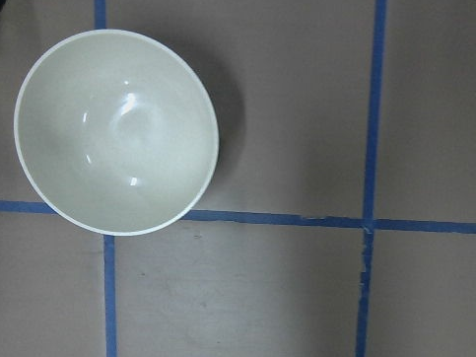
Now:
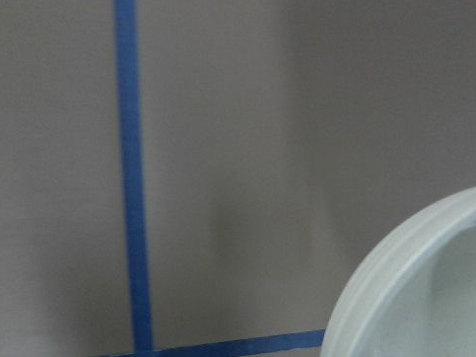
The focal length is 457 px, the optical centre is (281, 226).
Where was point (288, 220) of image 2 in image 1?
[461, 150]
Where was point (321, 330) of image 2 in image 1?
[472, 222]
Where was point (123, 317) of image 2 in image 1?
[360, 196]
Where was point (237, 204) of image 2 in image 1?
[433, 137]
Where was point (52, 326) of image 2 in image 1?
[322, 196]
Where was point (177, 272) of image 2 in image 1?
[394, 173]
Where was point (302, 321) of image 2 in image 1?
[461, 213]
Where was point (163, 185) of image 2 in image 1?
[394, 122]
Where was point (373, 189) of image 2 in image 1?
out of view
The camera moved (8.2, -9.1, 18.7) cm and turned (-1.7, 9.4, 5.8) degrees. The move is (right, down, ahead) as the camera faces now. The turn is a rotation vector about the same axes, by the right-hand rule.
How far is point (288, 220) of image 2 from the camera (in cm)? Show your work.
Match in image 1: (461, 150)
Lens distortion: small
Corrected for the turn = (461, 150) rotated by (1.7, -9.4, -5.8) degrees = (371, 127)
Parallax in y = 127 − 220 = -93 px
Pixels from centre = 127 − 226 = -99 px
Depth = (focal length × move down − pixels from centre × move ahead) / parallax = (457 × (-9.1) − (-99) × 18.7) / (-93) = (-4158.7 − (-1851.3)) / (-93) = -2307.4 / (-93) = 24.8 cm
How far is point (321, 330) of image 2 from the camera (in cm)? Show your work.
Match in image 1: (472, 222)
Lens distortion: small
Corrected for the turn = (472, 222) rotated by (1.7, -9.4, -5.8) degrees = (387, 194)
Parallax in y = 194 − 330 = -136 px
Pixels from centre = 194 − 226 = -32 px
Depth = (focal length × move down − pixels from centre × move ahead) / parallax = (457 × (-9.1) − (-32) × 18.7) / (-136) = (-4158.7 − (-598.4)) / (-136) = -3560.3 / (-136) = 26.2 cm
